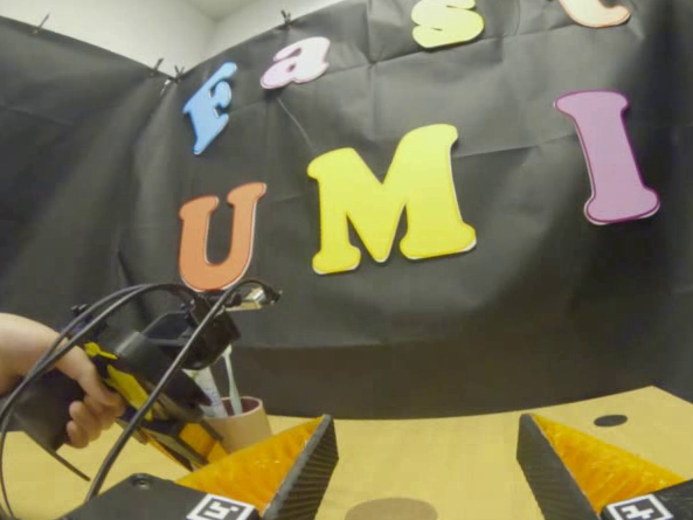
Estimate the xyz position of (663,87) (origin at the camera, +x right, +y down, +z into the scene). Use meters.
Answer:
(0.611, -0.413, 0.475)

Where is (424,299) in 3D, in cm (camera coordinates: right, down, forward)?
(14.7, 8.6, 69.9)

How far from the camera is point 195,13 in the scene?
1983 millimetres

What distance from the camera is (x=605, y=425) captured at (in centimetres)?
41.6

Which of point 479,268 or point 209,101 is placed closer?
point 479,268

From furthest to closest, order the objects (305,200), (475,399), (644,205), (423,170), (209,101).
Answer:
1. (209,101)
2. (305,200)
3. (423,170)
4. (475,399)
5. (644,205)

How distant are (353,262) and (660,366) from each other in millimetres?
668

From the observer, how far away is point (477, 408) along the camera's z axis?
632 millimetres

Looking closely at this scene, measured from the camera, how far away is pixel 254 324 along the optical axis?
87.6 cm

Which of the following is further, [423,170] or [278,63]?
[278,63]

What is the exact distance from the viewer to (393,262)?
762 mm

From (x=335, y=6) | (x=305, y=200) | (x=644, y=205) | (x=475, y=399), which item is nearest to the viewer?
(x=644, y=205)

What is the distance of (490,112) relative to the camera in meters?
0.709

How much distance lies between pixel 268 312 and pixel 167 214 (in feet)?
2.004

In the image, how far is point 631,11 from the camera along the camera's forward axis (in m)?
0.507

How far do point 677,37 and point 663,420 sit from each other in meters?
0.913

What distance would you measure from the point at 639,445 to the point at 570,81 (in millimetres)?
788

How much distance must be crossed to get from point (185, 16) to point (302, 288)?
2.523 m

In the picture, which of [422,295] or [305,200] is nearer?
[422,295]

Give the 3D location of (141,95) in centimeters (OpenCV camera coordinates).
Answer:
(-99.8, -82.1, 137.0)

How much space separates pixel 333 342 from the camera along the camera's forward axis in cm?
76.4

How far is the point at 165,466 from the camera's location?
48.2cm

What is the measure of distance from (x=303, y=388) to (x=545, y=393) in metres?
0.498
